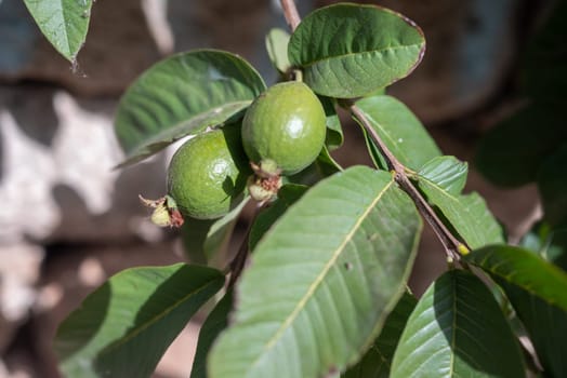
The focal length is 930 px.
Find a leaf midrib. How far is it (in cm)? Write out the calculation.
Location: (318, 278)
Edges: (249, 370), (392, 180)
Size in the image = √((392 - 249)² + (370 - 180)²) = 238 px
Physical size ≈ 9.4 cm
Distance from the camera = focal length · physical size / size in the image = 930 · 9.4 / 238 = 36.7 cm
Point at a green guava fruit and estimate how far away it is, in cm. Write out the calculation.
Location: (285, 127)
Edges: (272, 172), (303, 83)
Size in the image = √((303 - 272)² + (172 - 83)²) = 94 px
Physical size ≈ 4.2 cm
Distance from the camera = focal length · physical size / size in the image = 930 · 4.2 / 94 = 41.6 cm
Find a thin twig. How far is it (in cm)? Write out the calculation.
Location: (411, 190)
Edges: (351, 104), (459, 259)
Size in the image = √((459 - 351)² + (259 - 104)²) = 189 px
Physical size ≈ 8.9 cm
Distance from the camera = focal length · physical size / size in the image = 930 · 8.9 / 189 = 43.8 cm
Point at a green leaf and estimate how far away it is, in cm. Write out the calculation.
Location: (183, 99)
Edges: (116, 133), (250, 66)
Size in the image = √((250 - 116)² + (133 - 66)²) = 150 px
Physical size ≈ 8.1 cm
Distance from the camera = focal length · physical size / size in the image = 930 · 8.1 / 150 = 50.2 cm
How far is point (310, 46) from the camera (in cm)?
44.7
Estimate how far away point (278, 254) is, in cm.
37.1
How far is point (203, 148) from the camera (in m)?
0.429
